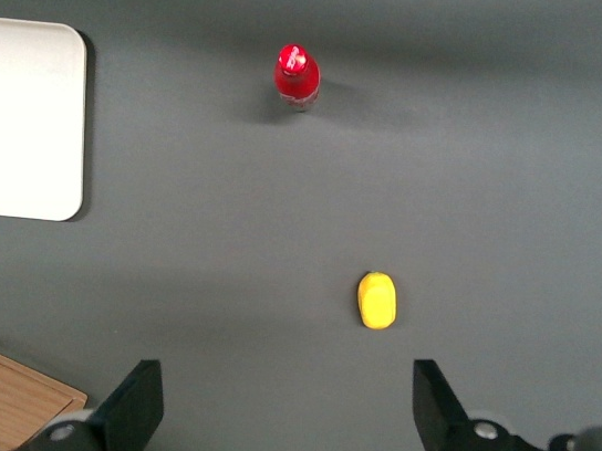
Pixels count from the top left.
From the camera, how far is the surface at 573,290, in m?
about 0.599 metres

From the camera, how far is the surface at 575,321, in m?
about 0.605 metres

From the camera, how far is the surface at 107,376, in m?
about 0.636 metres

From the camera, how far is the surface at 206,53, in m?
about 0.573 metres

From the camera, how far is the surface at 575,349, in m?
about 0.611 metres

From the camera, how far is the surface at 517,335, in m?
about 0.610 metres

